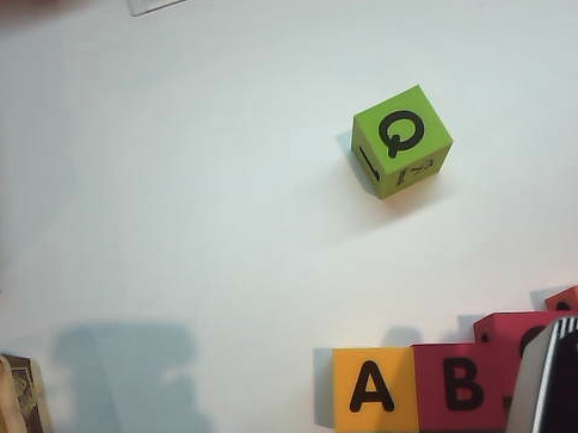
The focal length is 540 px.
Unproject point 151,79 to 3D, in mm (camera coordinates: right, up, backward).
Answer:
(-113, 113, -463)

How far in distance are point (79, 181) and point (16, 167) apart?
0.176 ft

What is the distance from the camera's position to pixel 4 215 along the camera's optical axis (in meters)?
0.43

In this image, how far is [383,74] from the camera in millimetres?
445

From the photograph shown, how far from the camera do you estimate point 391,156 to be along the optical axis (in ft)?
1.21

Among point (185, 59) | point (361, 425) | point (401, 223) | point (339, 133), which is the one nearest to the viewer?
point (361, 425)

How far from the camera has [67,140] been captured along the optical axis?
451 mm

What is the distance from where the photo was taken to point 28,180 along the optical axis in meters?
0.44

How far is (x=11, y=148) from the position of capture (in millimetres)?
453

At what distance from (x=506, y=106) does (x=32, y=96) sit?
0.39 meters

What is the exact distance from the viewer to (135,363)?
0.39 metres

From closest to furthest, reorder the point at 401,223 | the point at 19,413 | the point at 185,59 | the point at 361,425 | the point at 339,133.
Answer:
the point at 361,425
the point at 19,413
the point at 401,223
the point at 339,133
the point at 185,59

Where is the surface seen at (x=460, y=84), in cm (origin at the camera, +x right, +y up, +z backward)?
(13.8, 10.7, -43.6)

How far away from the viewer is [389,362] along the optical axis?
32.4 centimetres

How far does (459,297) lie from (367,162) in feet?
0.39

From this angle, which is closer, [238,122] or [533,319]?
[533,319]

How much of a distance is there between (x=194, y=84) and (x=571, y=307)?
0.33 m

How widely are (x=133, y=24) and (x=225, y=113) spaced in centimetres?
11.9

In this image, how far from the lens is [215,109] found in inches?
17.66

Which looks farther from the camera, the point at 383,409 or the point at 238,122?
the point at 238,122

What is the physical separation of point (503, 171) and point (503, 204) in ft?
0.09

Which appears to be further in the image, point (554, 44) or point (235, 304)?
point (554, 44)

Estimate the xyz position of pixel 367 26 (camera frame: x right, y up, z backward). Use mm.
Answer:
(66, 159, -461)
